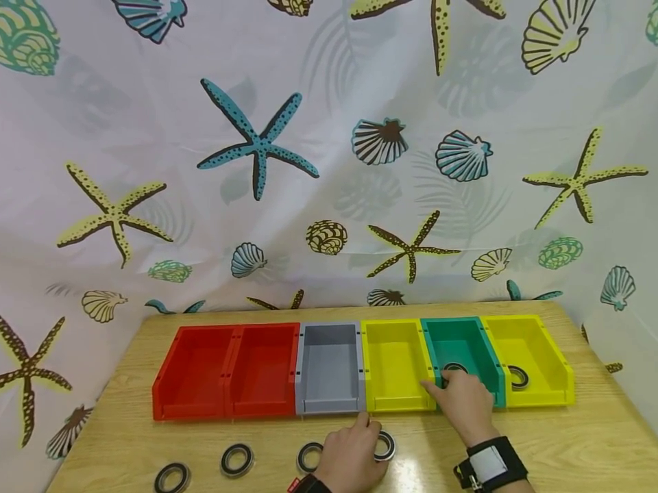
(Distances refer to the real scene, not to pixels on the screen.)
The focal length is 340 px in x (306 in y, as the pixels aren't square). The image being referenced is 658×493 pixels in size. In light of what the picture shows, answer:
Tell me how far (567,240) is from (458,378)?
41.5 centimetres

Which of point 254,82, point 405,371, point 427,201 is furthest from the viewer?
point 405,371

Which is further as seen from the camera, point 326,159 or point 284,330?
point 284,330

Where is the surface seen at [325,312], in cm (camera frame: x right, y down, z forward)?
(-0.8, 17.8, 83.3)

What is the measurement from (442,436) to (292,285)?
1.422ft

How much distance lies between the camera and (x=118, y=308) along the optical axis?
0.737m

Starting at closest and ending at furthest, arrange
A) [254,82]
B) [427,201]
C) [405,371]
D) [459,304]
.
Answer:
1. [254,82]
2. [427,201]
3. [405,371]
4. [459,304]

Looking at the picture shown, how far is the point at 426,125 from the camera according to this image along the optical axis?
523mm

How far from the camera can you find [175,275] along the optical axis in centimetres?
75.4

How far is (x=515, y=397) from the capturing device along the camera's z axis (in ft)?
1.943

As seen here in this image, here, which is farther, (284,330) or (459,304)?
(459,304)

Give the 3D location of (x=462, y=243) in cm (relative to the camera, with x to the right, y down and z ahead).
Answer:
(27.2, -0.7, 68.4)

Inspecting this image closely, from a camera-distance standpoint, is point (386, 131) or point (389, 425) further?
point (389, 425)

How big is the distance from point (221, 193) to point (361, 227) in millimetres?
264

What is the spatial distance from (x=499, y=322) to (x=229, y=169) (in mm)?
617

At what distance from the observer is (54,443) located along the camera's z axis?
58.7 cm

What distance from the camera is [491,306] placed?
2.668 ft

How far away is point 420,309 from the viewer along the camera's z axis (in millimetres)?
819

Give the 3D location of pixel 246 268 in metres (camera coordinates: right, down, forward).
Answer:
(-0.167, 0.050, 0.719)

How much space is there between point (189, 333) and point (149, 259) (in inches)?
7.09

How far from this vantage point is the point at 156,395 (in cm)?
61.0

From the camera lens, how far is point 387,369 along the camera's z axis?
694 millimetres

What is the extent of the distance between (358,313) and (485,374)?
299mm
